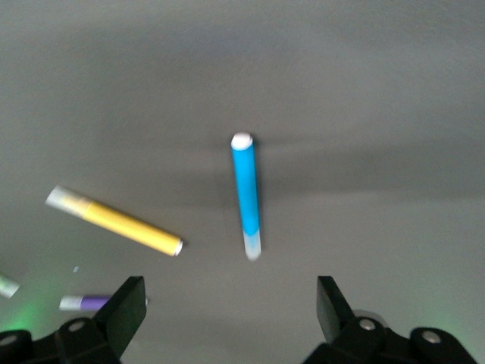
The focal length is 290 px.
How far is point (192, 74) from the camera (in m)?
0.194
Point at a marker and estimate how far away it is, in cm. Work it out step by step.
Location: (246, 194)
Opposite edges: (238, 198), (258, 195)
Apparent size = sqrt((258 - 238)**2 + (198 - 195)**2) = 20 px
Real size ~ 1.6 cm
Depth = focal length * real size / apparent size = 290 * 1.6 / 20 = 23.2 cm
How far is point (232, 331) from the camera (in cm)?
42.0
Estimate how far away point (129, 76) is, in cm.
19.9
